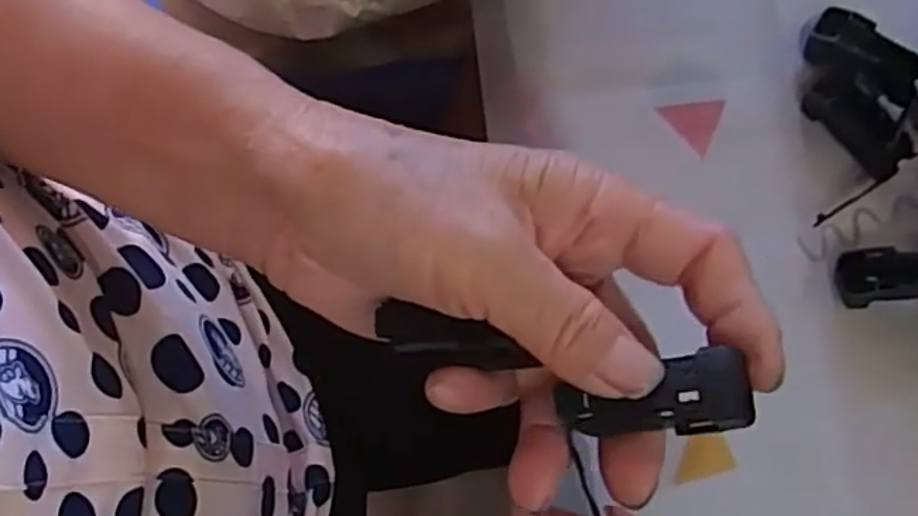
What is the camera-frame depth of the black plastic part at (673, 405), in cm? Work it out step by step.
Opposite edges: (559, 418), (750, 383)
True size across the view ≈ 5.3 cm
Size in pixels = sqrt((750 - 559)^2 + (418 - 383)^2) = 194 px
Focal length ≈ 830 px
Distance from the camera = focal length * true size / size in pixels = 830 * 5.3 / 194 = 22.7 cm
